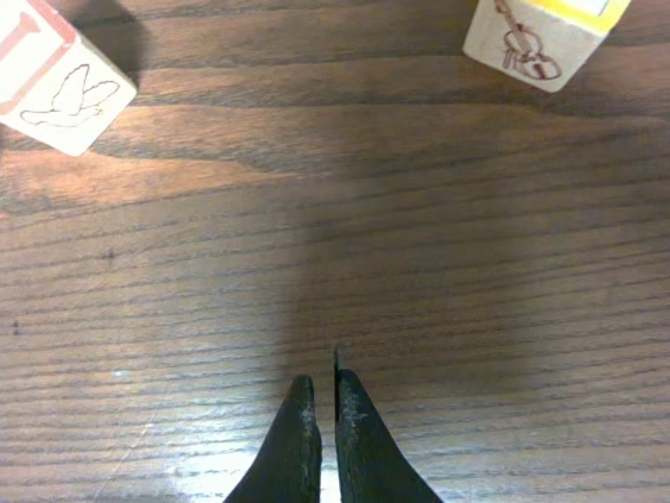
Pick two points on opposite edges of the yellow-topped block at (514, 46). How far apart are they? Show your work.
Real size ≈ 3.6 cm
Edges: (462, 46), (599, 46)
Size in the image = 599 − 462 = 137 px
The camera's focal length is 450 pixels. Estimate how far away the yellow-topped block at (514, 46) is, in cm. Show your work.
Distance = focal length × real size ÷ size in the image = 450 × 3.6 ÷ 137 = 11.8 cm
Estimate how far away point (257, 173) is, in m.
0.135
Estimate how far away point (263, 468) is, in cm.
5.9
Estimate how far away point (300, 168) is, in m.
0.133
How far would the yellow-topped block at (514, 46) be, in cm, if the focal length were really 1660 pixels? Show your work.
Distance = focal length × real size ÷ size in the image = 1660 × 3.6 ÷ 137 = 43.6 cm
